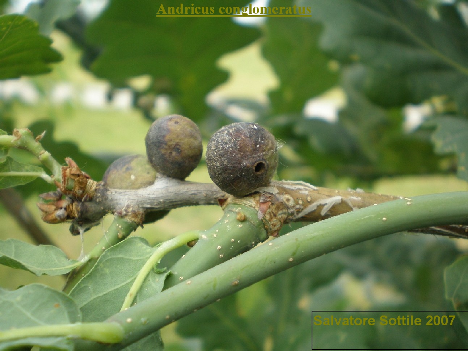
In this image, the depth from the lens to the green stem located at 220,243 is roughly ten centimetres.
